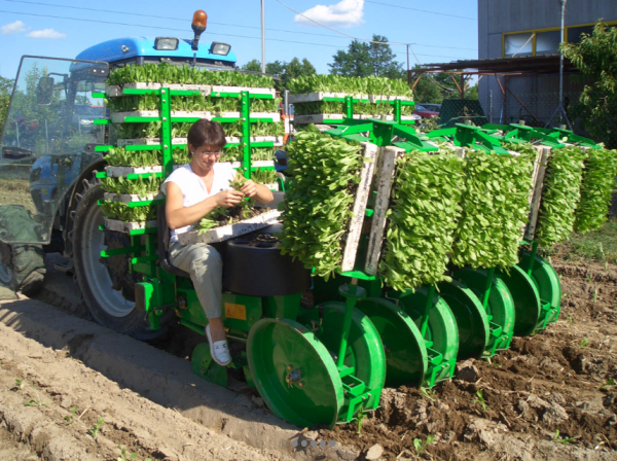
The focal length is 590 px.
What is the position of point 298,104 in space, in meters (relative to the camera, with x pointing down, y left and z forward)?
(-1.23, 0.10, 5.72)

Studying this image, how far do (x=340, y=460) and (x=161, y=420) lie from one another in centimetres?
124

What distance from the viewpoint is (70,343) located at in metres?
5.11

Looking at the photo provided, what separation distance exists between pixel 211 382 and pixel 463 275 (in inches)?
82.3

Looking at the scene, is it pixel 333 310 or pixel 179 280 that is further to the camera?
pixel 179 280

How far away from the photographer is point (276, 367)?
3.71 m

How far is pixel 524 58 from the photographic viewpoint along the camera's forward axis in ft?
39.5

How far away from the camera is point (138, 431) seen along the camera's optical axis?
3510mm

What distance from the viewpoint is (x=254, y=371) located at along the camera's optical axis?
3732mm

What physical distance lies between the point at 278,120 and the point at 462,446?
9.59 ft

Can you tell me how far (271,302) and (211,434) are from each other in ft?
2.87

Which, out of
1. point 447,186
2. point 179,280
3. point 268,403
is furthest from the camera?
point 179,280

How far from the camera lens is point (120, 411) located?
3.81m

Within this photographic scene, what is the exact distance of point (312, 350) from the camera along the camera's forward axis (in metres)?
3.35

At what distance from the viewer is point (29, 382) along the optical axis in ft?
14.0

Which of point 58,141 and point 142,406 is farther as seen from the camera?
point 58,141

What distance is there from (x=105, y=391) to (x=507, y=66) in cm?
1197

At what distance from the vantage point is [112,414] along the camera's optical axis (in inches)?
148

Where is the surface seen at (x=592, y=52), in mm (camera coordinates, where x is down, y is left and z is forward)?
(-3112, -4988, 10312)

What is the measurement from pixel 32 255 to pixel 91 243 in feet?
3.98

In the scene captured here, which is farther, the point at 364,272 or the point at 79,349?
the point at 79,349

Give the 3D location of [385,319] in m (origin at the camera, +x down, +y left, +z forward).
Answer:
(0.58, -0.50, 3.84)

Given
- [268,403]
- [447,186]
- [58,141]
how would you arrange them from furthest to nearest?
[58,141] > [268,403] > [447,186]
